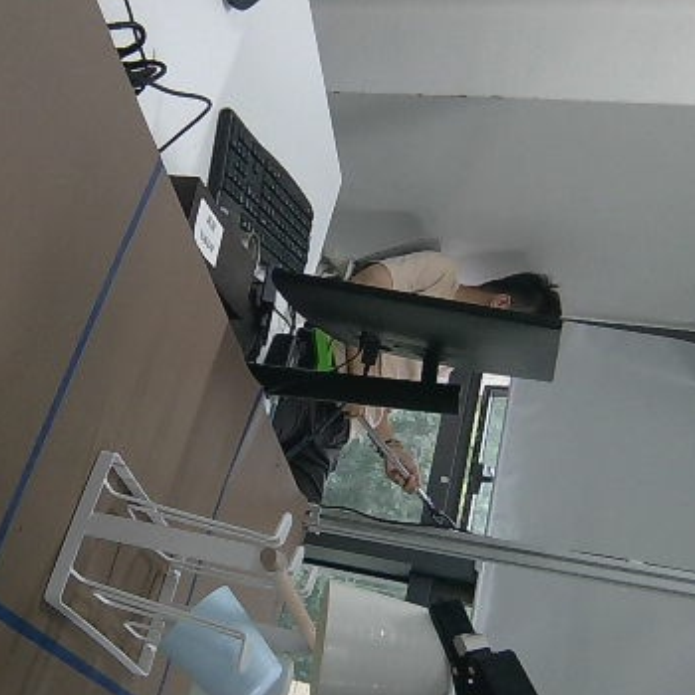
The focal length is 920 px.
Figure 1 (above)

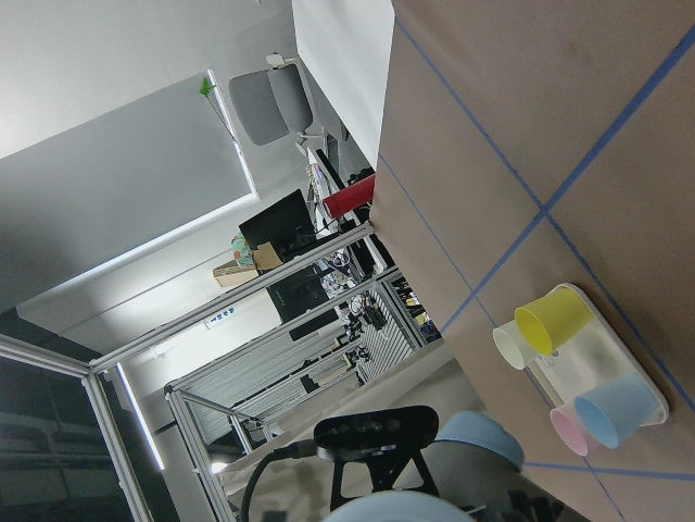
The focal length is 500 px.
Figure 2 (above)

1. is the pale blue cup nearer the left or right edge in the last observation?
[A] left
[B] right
[B]
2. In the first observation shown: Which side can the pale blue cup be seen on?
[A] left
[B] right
[A]
